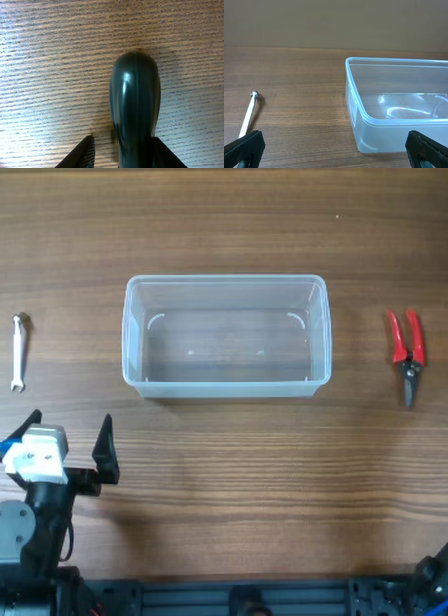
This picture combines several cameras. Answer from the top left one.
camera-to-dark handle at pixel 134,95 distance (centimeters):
7.0
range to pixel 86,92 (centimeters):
8.8
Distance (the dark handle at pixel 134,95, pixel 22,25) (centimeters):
6.0
